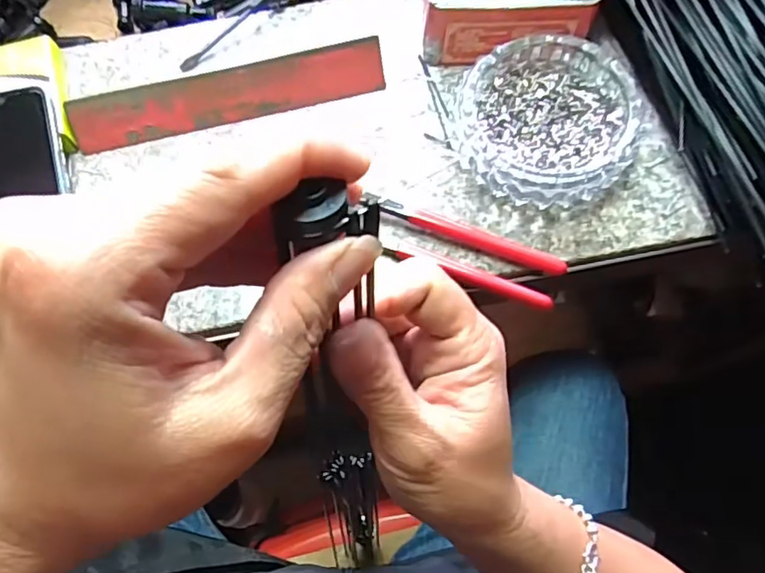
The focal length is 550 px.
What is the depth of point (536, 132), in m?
0.372
